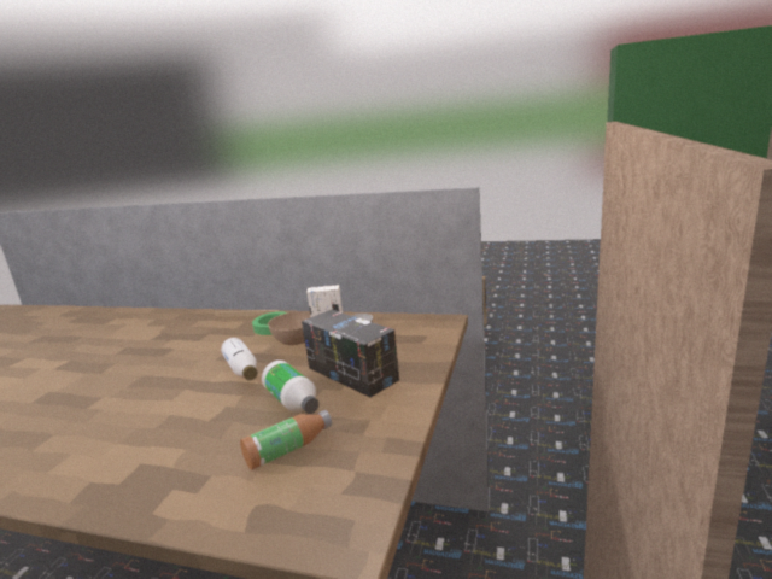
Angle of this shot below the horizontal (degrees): 19
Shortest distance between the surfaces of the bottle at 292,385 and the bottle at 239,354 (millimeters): 60
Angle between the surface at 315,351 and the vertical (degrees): 0
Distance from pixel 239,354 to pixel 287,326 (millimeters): 227
